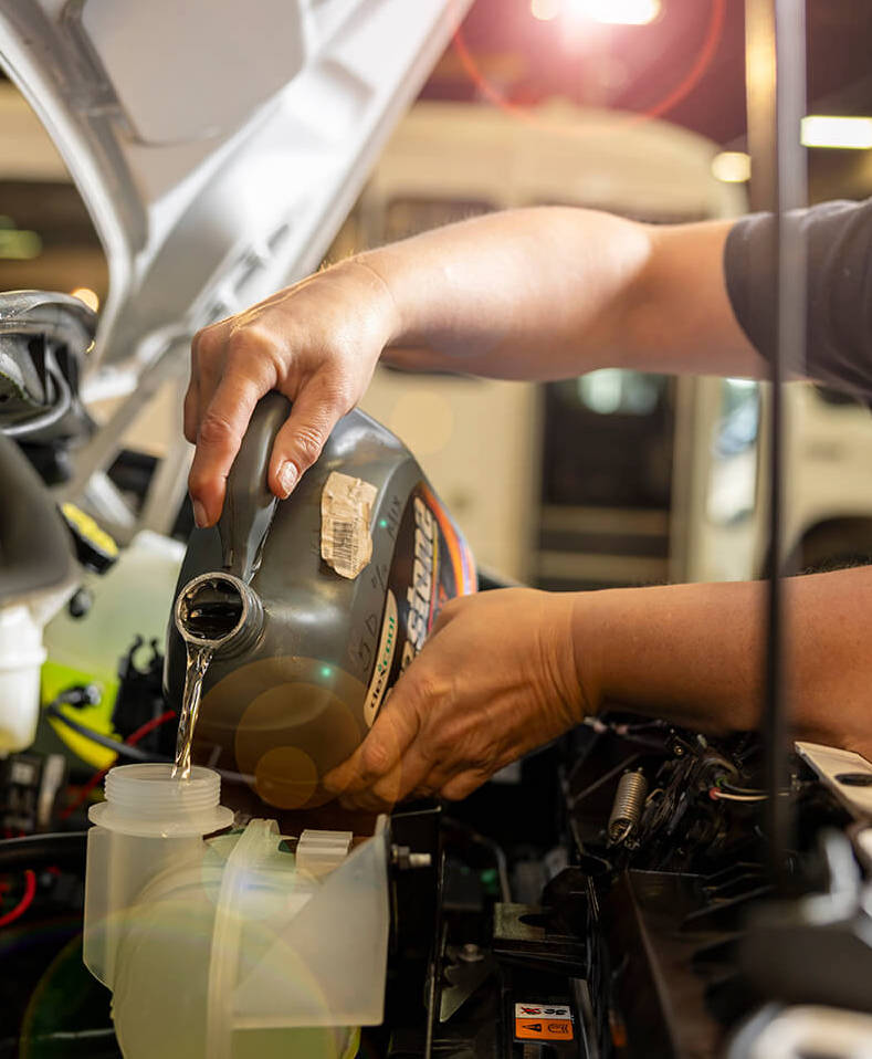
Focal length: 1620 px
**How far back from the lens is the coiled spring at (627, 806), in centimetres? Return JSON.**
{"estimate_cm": 83.3}

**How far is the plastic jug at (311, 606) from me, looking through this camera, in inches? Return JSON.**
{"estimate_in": 32.7}

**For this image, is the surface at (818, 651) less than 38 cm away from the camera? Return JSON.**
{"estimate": false}

